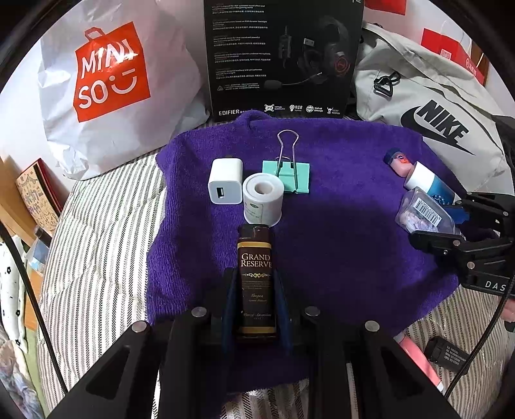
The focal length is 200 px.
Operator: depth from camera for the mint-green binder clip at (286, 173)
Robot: Looks like 6.4 in.
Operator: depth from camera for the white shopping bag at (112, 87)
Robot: Looks like 4.4 in.
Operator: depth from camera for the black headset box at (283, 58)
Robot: Looks like 7.3 in.
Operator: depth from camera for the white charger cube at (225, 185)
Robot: Looks like 5.7 in.
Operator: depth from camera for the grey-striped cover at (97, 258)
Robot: Looks like 5.5 in.
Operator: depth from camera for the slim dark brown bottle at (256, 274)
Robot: Looks like 4.6 in.
